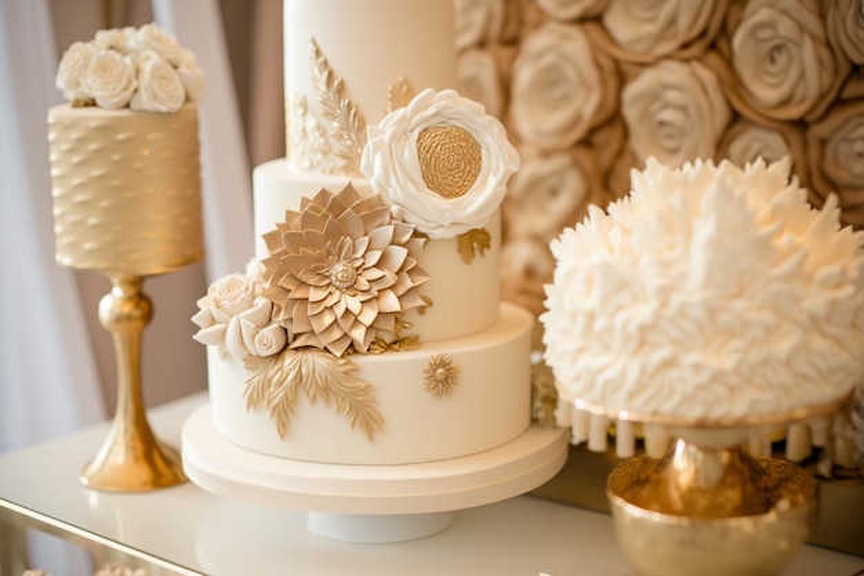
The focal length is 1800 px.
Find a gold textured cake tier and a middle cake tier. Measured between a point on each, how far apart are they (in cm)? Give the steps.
Gold textured cake tier: pixel (126, 188), depth ≈ 158.8 cm
Middle cake tier: pixel (438, 258), depth ≈ 146.2 cm
Gap across the image ≈ 28.2 cm
Depth gap = 158.8 - 146.2 = 12.6 cm
Distance = sqrt(gap across the image^2 + depth gap^2) = sqrt(28.2^2 + 12.6^2) = 30.9 cm
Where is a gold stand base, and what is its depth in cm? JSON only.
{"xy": [131, 421], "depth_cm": 166.0}
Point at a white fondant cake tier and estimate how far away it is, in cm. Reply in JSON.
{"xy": [398, 404], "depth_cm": 143.3}
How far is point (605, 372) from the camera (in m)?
1.261
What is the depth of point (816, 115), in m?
1.542
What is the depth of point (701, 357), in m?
1.232
